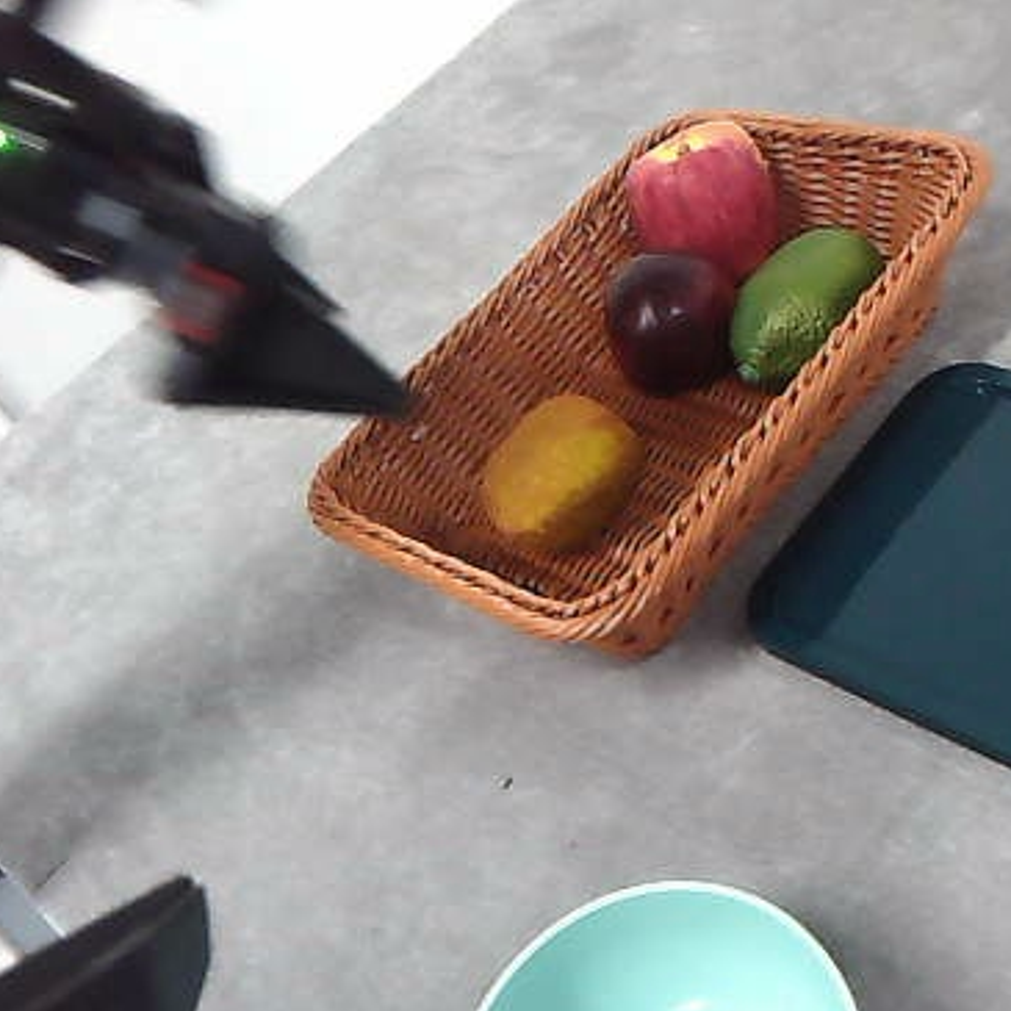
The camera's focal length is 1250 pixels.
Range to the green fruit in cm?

51

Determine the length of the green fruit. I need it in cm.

7

